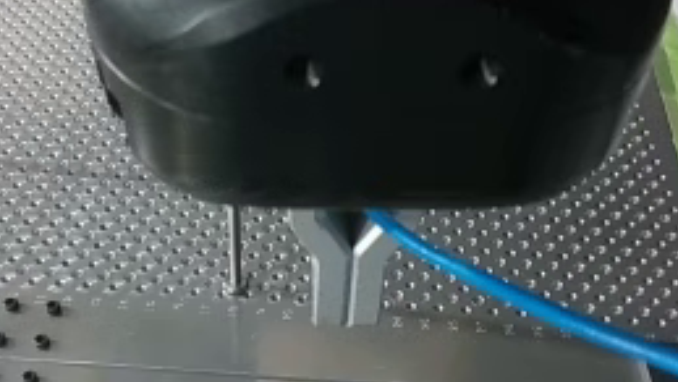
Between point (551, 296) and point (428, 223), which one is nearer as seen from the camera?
point (551, 296)

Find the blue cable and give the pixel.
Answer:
[564,317]

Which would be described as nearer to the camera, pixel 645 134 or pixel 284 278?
pixel 284 278

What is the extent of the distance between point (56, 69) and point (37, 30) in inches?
2.83

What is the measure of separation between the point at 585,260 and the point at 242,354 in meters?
0.279

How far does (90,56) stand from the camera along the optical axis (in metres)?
0.779

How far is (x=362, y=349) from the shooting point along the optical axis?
55.3 cm

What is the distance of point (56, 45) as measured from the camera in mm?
787

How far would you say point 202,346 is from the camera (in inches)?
21.42

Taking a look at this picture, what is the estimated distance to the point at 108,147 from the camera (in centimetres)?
68.6

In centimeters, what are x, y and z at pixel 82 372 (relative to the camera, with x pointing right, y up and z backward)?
(-17.3, -12.2, -52.0)

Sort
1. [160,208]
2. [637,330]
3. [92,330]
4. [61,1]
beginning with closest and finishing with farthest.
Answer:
[92,330] → [637,330] → [160,208] → [61,1]

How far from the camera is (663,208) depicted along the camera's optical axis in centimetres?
68.2

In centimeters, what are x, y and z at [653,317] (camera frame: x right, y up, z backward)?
(22.9, -9.3, -59.5)

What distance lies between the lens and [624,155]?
0.728 metres

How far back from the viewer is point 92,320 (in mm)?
552

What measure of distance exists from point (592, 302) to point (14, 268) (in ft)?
1.417

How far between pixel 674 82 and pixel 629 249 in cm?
25.2
